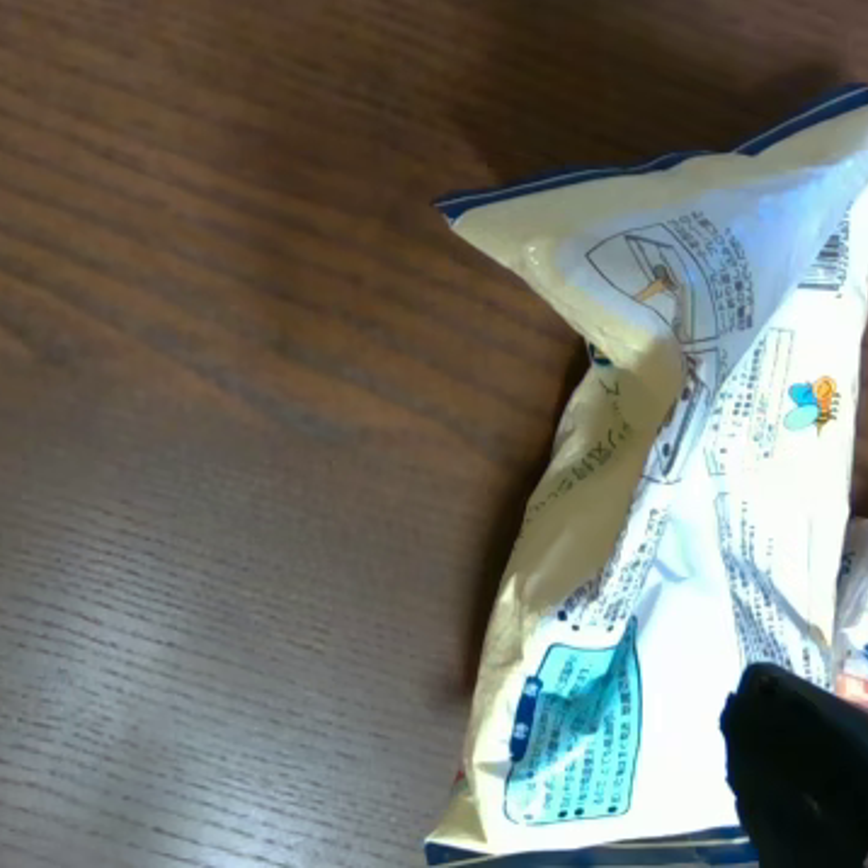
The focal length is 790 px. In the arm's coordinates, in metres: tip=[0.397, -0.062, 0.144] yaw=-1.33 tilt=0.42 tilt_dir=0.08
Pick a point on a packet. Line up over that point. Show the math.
Packet: at (701, 253)
Going straight down, the gripper lands at: (297, 517)
Error right in the picture ~ 0.085 m
Error up in the picture ~ 0.071 m
Picture right, in the arm's axes = (cos(yaw), sin(yaw)) = (cos(-1.33), sin(-1.33)) = (0.238, -0.971)
Picture up, in the arm's axes = (-sin(yaw), cos(yaw)) = (0.971, 0.238)
Move = error right * picture right + error up * picture up = 0.085 * (0.238, -0.971) + 0.071 * (0.971, 0.238) = (0.089, -0.066) m
New position = tip + move = (0.397, -0.062) + (0.089, -0.066) = (0.486, -0.128) m
Length of the move = sqrt(0.089**2 + (-0.066)**2) = 0.111 m
Lined up already (within 0.02 m)? 0.111 >= 0.02, so no
